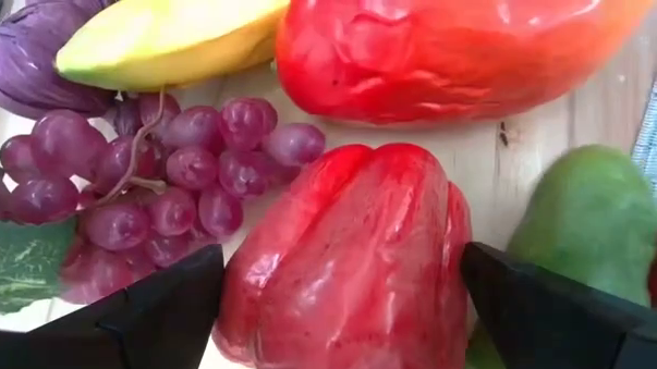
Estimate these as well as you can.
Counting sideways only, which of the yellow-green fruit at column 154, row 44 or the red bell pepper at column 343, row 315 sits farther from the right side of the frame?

the yellow-green fruit

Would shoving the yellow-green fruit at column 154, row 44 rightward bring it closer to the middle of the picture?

yes

